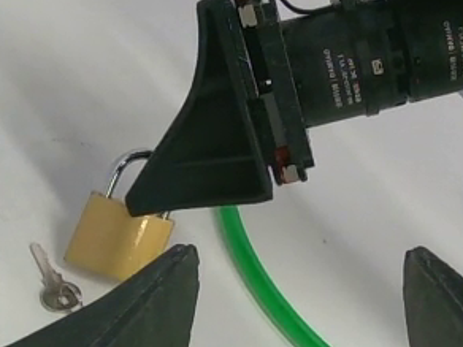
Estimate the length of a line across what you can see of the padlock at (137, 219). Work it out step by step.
Physical size: about 4.9 cm
Edge pixels: (90, 199), (169, 234)
Size in pixels = sqrt((169 - 90)^2 + (234 - 199)^2) = 86 px
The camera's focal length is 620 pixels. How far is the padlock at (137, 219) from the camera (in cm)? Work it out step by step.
Depth = focal length * physical size / size in pixels = 620 * 4.9 / 86 = 35.3 cm
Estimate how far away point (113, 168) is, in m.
0.395
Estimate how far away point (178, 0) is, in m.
0.580
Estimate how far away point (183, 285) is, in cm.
13.4
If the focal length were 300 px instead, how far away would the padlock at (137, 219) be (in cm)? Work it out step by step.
Depth = focal length * physical size / size in pixels = 300 * 4.9 / 86 = 17.1 cm
